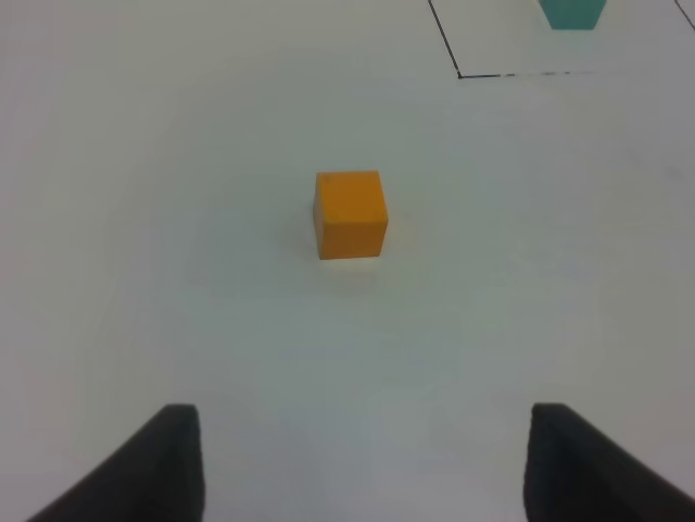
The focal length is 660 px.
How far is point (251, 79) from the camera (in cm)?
51.2
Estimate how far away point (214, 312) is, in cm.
39.4
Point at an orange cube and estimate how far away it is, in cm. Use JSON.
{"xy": [351, 218], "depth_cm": 39.6}
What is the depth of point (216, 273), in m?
0.41
